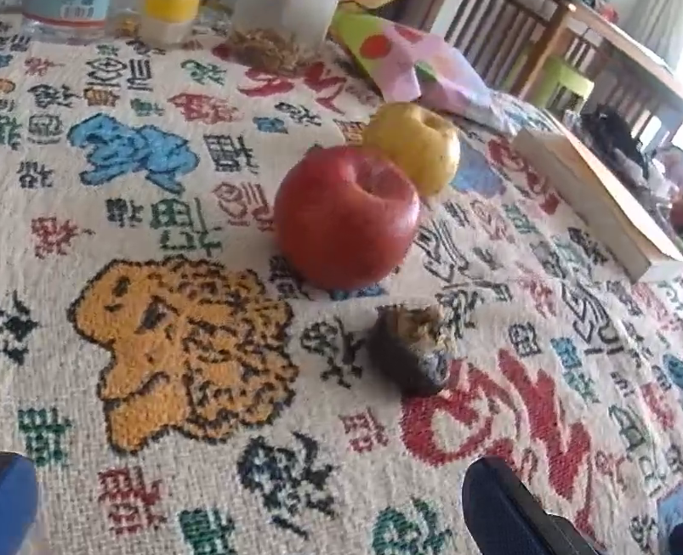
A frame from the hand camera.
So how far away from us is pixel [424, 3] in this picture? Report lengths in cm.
approx. 221.5 cm
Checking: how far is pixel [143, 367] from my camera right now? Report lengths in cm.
approx. 18.1 cm
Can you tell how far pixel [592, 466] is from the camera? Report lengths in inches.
approx. 9.7 in
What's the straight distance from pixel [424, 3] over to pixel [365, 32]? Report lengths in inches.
approx. 81.5 in
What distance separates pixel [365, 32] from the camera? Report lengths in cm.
approx. 46.9 cm
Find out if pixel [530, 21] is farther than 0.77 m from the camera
yes
